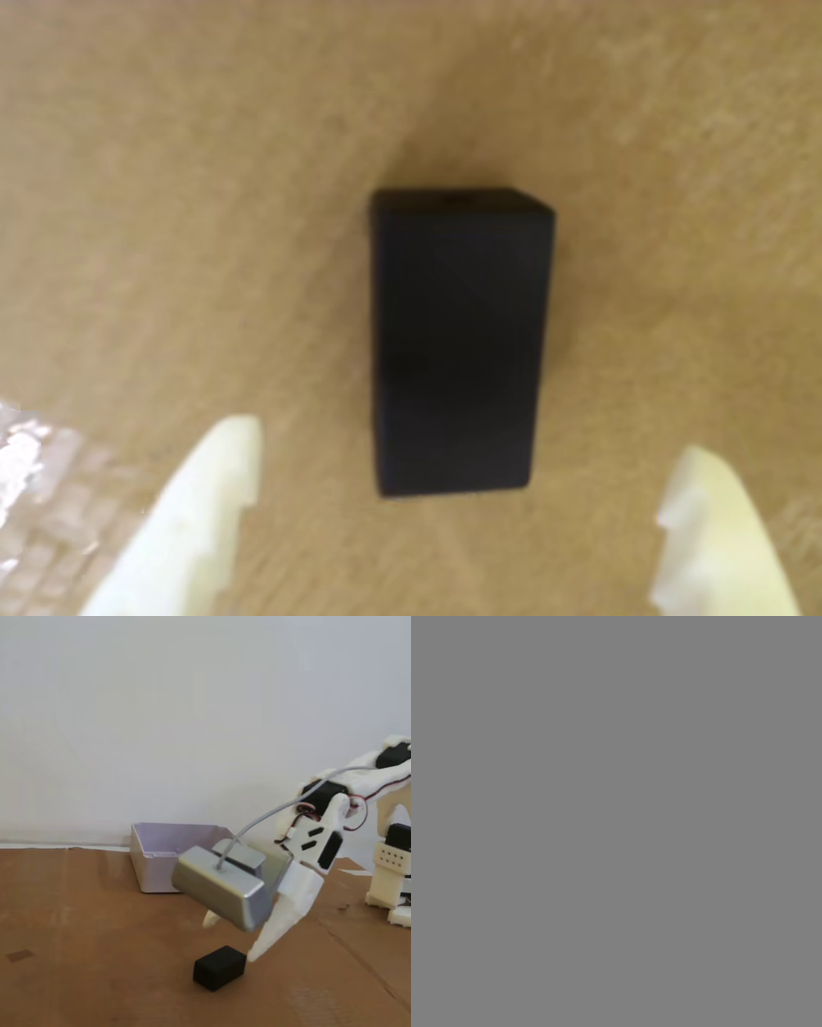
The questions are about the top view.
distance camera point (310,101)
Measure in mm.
151 mm

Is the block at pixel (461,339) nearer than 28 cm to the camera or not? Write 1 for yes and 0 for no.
1

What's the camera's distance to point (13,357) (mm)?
155 mm

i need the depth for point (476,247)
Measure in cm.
14.5 cm

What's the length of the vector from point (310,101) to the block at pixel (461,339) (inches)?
1.5 in

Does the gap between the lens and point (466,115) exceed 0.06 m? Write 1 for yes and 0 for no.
1

